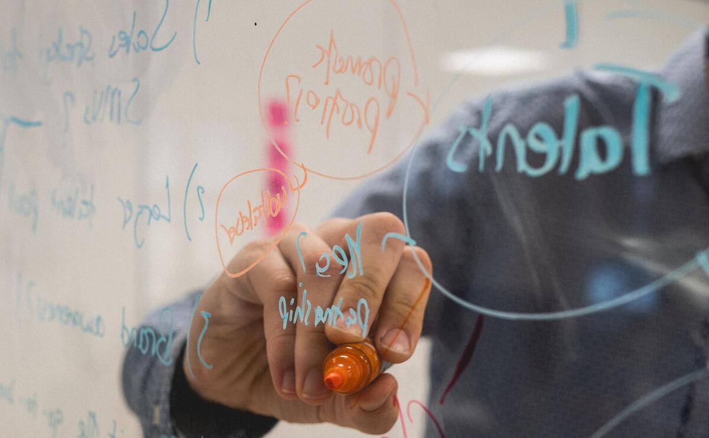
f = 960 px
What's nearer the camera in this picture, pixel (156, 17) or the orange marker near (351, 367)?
the orange marker near (351, 367)
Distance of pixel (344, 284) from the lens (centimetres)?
about 38.1cm
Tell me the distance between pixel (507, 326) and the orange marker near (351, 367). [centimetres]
about 6.4cm
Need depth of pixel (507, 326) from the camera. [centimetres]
about 33.9cm
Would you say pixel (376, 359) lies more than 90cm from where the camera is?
no
